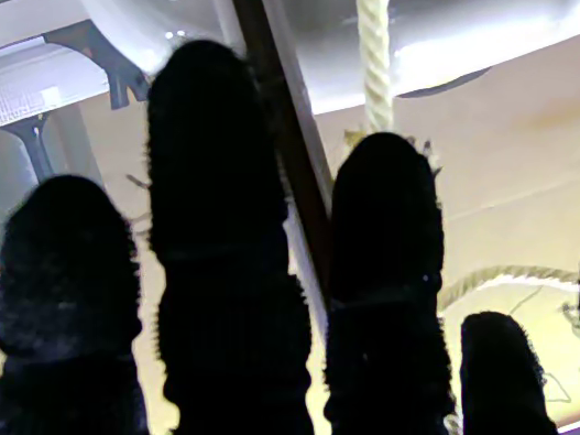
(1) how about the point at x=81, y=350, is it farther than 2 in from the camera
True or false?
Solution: True.
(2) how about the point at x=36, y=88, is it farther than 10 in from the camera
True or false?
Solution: True.
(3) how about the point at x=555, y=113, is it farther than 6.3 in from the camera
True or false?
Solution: True.
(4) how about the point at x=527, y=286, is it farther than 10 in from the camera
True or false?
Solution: True.
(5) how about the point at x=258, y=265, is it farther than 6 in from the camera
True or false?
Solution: False.
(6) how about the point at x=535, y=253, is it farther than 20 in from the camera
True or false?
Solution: False.
